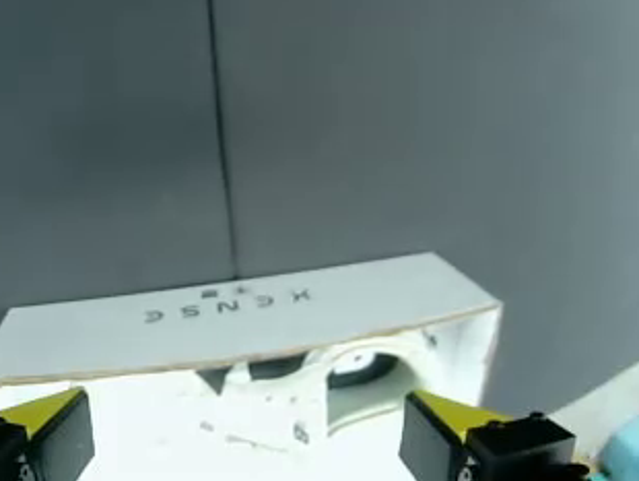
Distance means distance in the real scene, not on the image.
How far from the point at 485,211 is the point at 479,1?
0.629ft

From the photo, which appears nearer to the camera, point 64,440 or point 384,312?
point 64,440

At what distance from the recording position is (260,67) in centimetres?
29.2

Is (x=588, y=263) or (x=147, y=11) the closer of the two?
(x=147, y=11)

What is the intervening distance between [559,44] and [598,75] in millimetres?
76

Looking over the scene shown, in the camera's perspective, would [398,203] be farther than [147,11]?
Yes

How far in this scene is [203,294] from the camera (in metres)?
0.321

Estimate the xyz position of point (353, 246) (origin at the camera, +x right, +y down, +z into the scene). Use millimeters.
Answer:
(28, 5, 361)

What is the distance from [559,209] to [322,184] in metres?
0.277

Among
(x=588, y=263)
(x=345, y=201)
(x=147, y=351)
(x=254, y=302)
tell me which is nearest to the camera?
(x=147, y=351)

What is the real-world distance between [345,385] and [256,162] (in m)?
0.187

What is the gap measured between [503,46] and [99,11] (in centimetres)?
33.5

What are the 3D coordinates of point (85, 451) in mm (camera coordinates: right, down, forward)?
(-60, 57, 93)

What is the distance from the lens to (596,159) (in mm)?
422

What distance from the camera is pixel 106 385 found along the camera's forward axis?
0.236m

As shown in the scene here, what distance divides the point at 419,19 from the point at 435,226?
17.7cm

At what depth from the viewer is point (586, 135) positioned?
1.332 feet

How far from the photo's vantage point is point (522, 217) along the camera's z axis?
41.0cm

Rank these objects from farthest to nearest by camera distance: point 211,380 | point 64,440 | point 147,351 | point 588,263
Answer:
point 588,263
point 211,380
point 147,351
point 64,440

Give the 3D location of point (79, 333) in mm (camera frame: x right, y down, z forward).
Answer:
(-166, 66, 266)

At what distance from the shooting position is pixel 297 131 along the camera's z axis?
31.5cm

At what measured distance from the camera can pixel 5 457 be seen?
2.23 inches

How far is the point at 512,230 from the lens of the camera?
1.346ft
